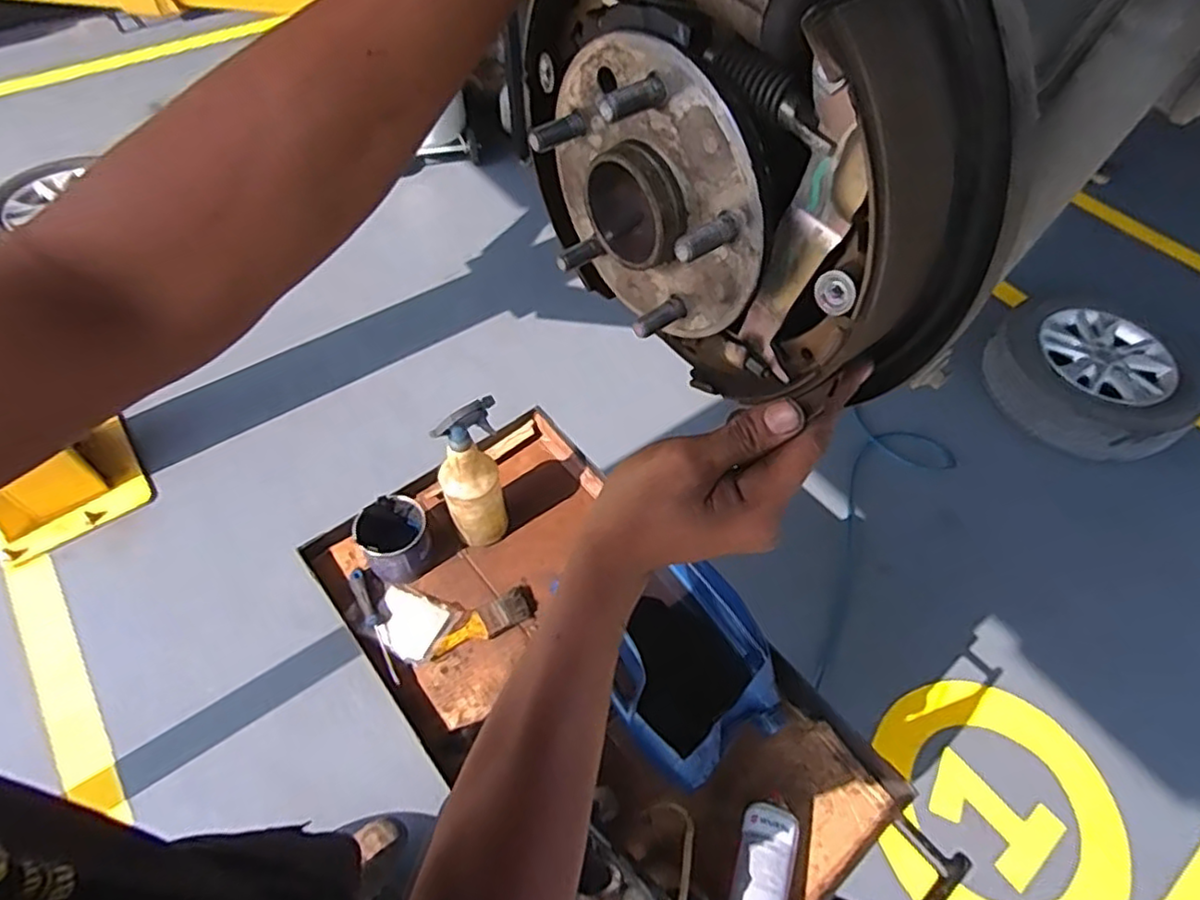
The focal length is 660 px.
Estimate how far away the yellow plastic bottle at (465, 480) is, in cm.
94.7
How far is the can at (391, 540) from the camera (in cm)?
100.3
